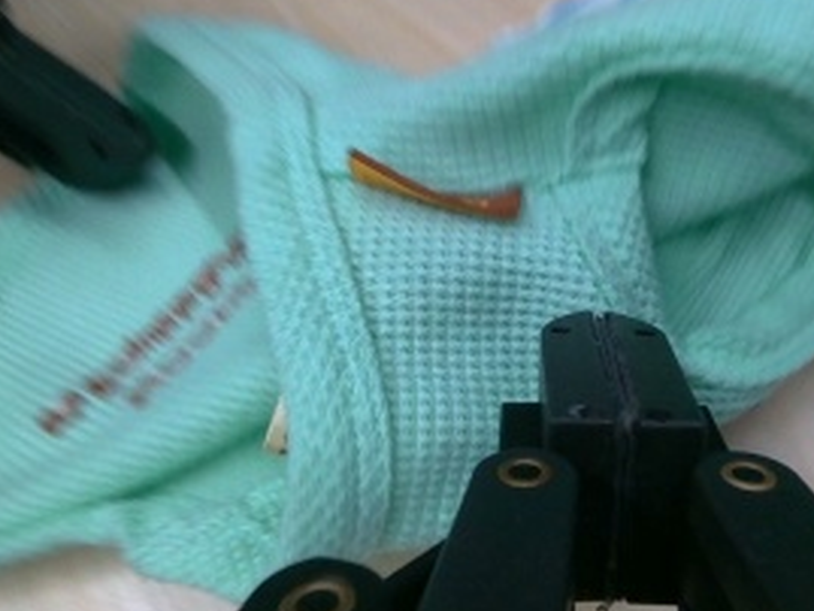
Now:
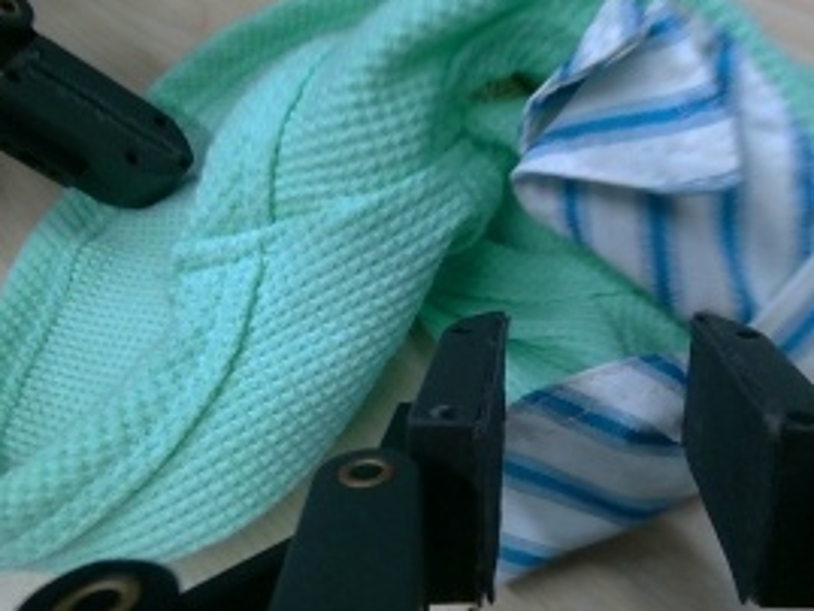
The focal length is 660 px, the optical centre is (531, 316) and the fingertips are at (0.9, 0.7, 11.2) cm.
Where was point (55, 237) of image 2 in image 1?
[16, 217]
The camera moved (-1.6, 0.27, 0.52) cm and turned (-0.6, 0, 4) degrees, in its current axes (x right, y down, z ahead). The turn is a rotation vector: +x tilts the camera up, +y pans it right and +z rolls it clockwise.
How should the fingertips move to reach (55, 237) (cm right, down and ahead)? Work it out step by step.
Same point in image 1: (16, 217)
Lens distortion: small
Corrected for the turn = (16, 217) rotated by (0.6, 0, -4) degrees = (9, 246)
Disparity in x = 9 − 55 = -46 px
Pixels from centre = 9 − 531 = -522 px
Depth = (focal length × move right − pixels from centre × move ahead) ÷ disparity = (660 × (-1.6) − (-522) × 0.52) ÷ (-46) = (-1056 − (-271.44)) ÷ (-46) = -784.56 ÷ (-46) = 17.1 cm
Right of the camera = (x − centre x) × depth ÷ focal length = (55 − 531) × 17.1 ÷ 660 = -12.3 cm
Down from the camera = (y − centre y) × depth ÷ focal length = (237 − 316) × 17.1 ÷ 660 = -2.0 cm
From the fingertips = (right, down, depth) − fingertips = (-12.3, -2.0, 17.1) − (0.9, 0.7, 11.2) = (-13.2, -2.7, 5.9) cm
Is that point where the fingertips would close? no
